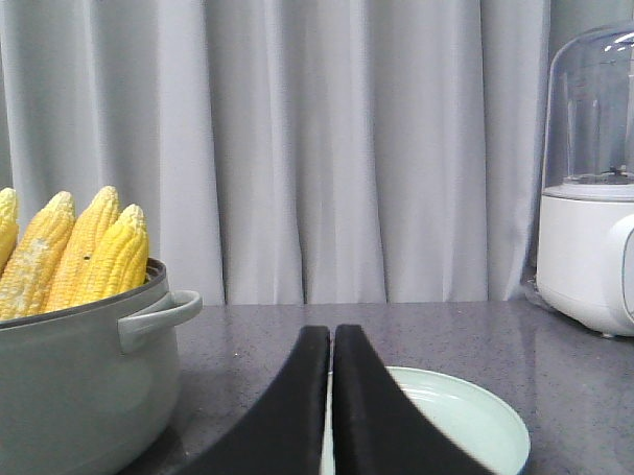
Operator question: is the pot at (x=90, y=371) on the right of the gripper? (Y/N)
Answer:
N
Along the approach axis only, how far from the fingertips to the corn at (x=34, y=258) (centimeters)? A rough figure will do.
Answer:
32 cm
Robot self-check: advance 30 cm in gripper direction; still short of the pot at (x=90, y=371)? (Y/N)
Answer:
N
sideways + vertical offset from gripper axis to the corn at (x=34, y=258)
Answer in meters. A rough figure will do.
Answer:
left by 0.25 m, down by 0.11 m
